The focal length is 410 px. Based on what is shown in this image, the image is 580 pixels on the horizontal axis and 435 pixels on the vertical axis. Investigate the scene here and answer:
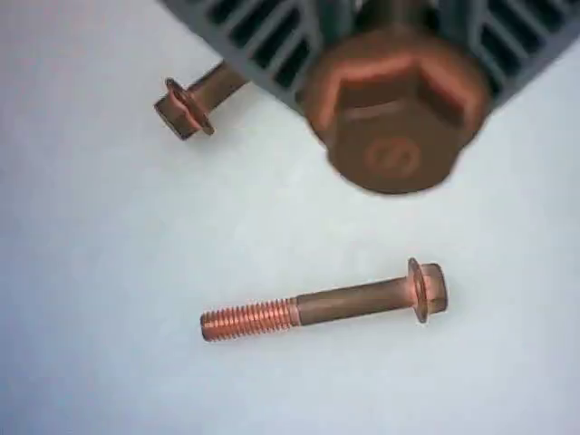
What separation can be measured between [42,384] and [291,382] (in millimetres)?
183

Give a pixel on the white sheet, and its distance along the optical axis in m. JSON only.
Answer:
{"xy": [109, 272], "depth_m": 0.292}

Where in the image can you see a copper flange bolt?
(395, 118)

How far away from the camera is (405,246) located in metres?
0.27

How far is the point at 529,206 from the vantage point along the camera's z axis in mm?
265

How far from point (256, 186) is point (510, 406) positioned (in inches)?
8.86

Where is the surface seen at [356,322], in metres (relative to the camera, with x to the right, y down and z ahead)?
(0.052, 0.075, 0.280)

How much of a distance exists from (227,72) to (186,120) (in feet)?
0.12

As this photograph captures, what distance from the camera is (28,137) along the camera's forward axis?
0.29 metres

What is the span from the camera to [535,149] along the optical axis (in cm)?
26.2

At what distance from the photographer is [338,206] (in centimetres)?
27.5

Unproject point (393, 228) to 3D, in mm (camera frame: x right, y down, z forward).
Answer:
(75, 11, 274)

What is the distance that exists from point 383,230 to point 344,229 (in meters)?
0.03

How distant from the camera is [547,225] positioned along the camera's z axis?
0.27m

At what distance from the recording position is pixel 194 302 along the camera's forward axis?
288 mm

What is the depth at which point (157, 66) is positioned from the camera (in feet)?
0.90
